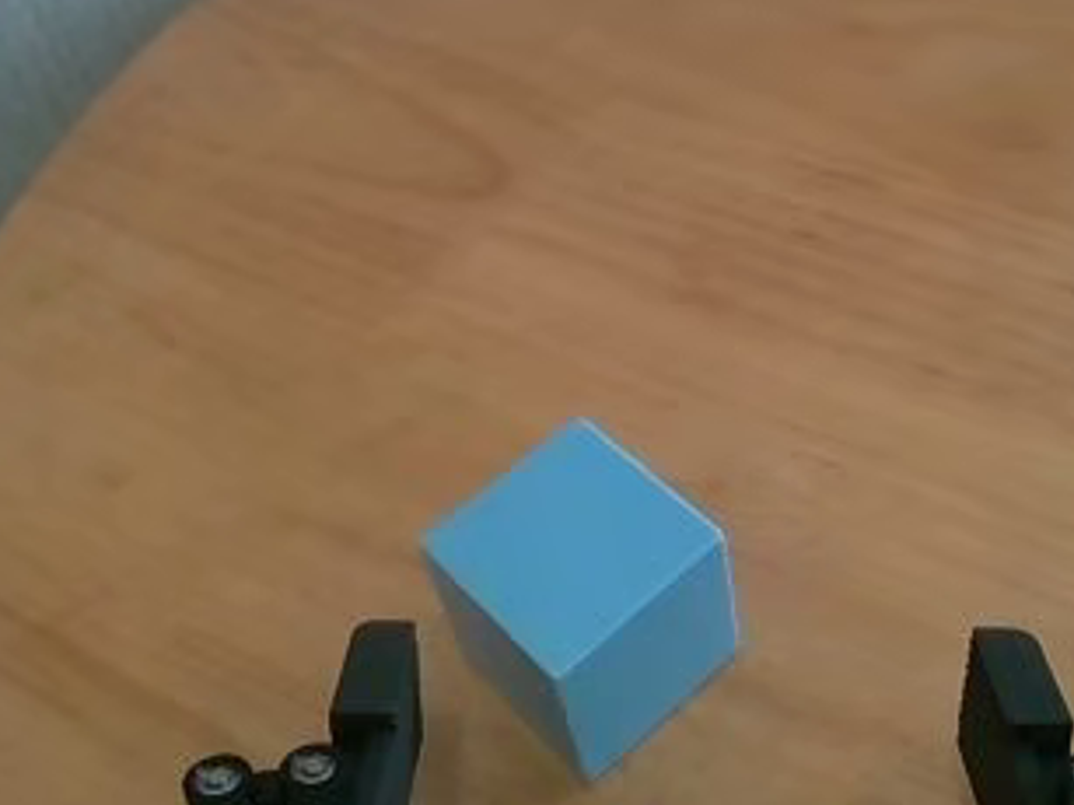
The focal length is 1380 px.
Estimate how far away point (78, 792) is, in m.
0.20
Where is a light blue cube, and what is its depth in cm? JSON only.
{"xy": [578, 575], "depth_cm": 17.7}
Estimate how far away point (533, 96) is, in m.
0.30
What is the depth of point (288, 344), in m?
0.26
